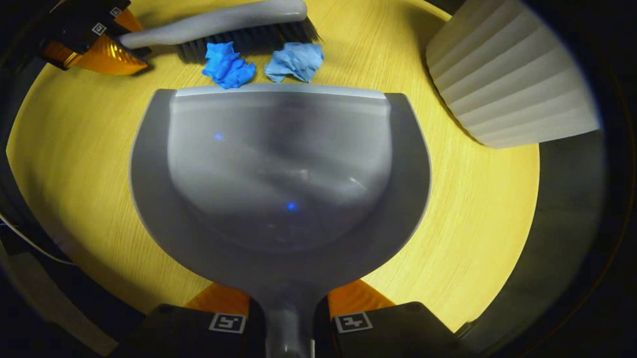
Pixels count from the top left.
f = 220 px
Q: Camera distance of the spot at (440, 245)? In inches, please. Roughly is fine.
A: 7
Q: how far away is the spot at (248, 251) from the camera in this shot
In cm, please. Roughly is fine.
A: 13
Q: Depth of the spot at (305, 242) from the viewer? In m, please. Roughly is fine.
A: 0.14
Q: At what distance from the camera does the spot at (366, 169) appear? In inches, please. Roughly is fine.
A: 6
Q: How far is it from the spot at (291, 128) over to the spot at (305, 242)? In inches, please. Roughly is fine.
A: 4
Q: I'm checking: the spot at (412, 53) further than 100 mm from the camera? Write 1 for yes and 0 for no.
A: 1
